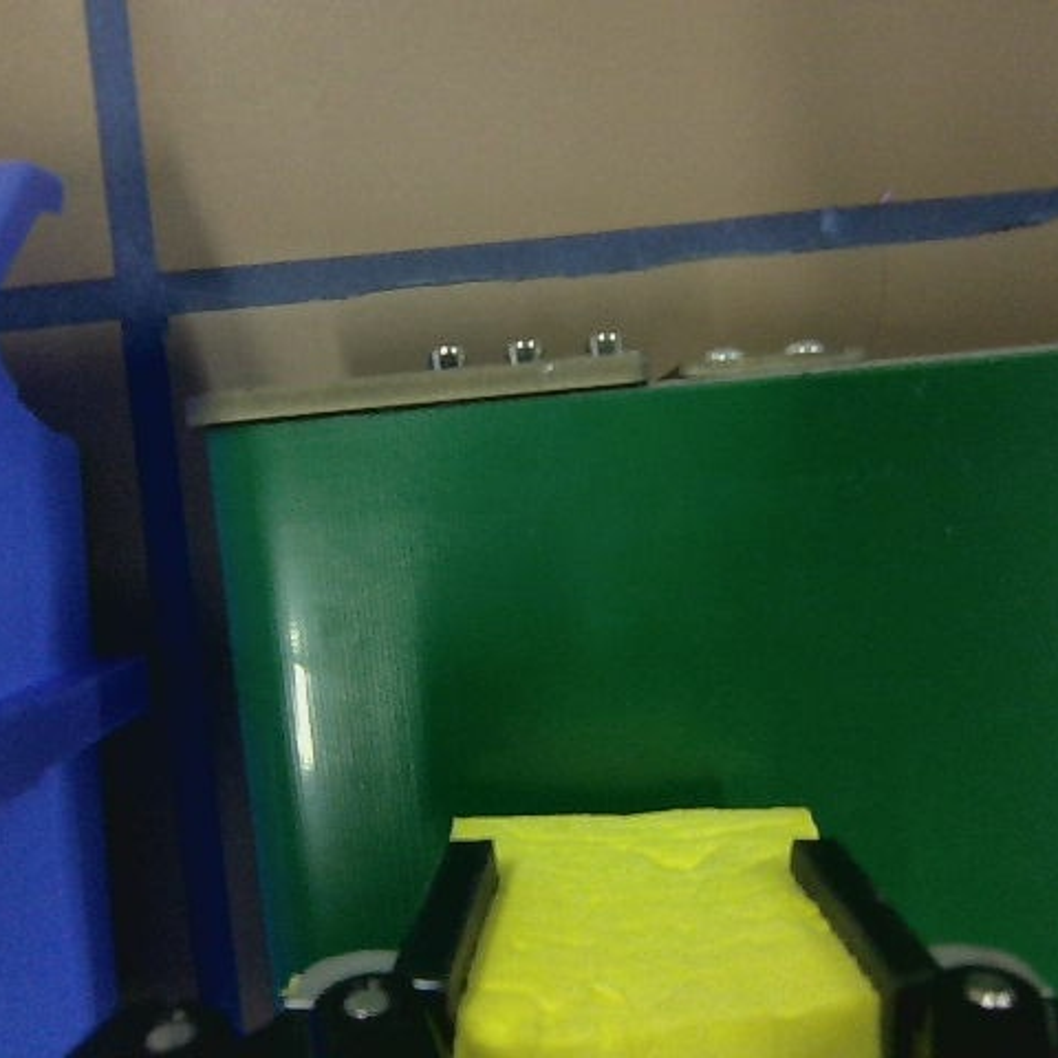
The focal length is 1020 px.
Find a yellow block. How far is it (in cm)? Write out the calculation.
Pixel: (651, 935)
Edge pixels: (483, 933), (832, 933)
Span in pixels = 832 - 483 = 349 px
Physical span ≈ 4.6 cm
Depth = focal length * physical span / span in pixels = 1020 * 4.6 / 349 = 13.4 cm
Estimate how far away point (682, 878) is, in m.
0.15
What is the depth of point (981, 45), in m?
0.24
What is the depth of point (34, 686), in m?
0.20
